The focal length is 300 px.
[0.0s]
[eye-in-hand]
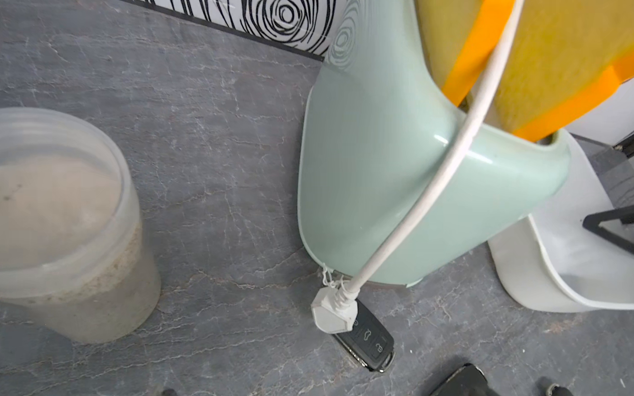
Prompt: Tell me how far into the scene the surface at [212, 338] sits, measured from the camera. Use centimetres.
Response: The camera depth at the surface at [212, 338] is 21.1 centimeters.

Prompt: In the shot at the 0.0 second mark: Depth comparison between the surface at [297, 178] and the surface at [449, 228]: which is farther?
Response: Depth comparison of the surface at [297, 178] and the surface at [449, 228]: the farther is the surface at [297, 178].

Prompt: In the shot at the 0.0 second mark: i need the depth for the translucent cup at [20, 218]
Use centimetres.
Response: The z-distance from the camera to the translucent cup at [20, 218] is 10.4 centimeters.

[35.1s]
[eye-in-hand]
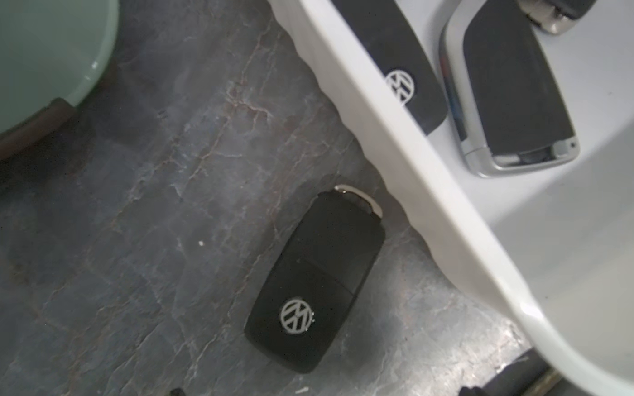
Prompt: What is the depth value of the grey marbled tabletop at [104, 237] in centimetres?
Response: The camera is separated from the grey marbled tabletop at [104, 237] by 12.8 centimeters.

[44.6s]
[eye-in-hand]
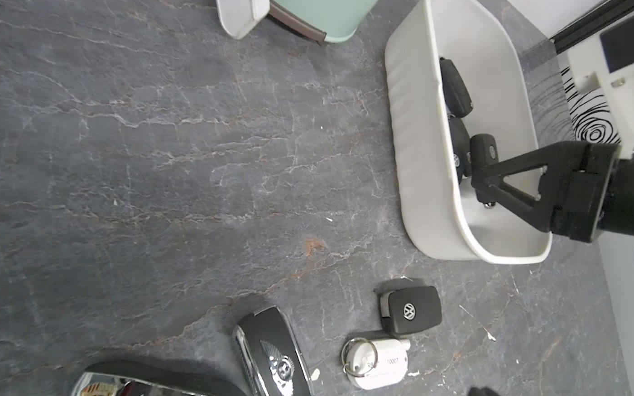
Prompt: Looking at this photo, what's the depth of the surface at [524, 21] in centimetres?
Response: From where the picture was taken, the surface at [524, 21] is about 59.9 centimeters away.

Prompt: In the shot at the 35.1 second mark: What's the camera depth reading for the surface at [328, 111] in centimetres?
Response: The camera sees the surface at [328, 111] at a depth of 13.6 centimeters.

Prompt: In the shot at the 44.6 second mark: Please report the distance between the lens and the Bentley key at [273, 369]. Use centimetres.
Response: The camera depth at the Bentley key at [273, 369] is 16.3 centimeters.

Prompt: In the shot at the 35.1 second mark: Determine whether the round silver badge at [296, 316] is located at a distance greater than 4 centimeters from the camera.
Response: yes

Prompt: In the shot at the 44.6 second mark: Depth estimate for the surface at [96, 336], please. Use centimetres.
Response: Looking through the camera, the surface at [96, 336] is about 14.3 centimeters away.

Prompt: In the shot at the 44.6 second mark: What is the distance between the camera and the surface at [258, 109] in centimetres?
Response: In camera coordinates, the surface at [258, 109] has a depth of 22.7 centimeters.

